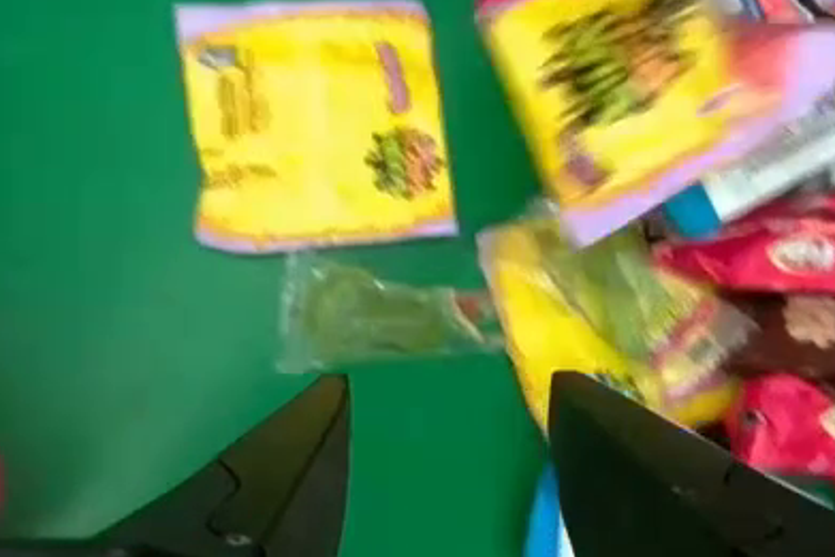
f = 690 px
How about the yellow packet located at column 308, row 73, does it exceed 0.1 m across? Write 1 for yes and 0 for no.
0
what is distance of the yellow packet located at column 308, row 73 to the camera
Tell me briefly.
0.215 m, roughly.
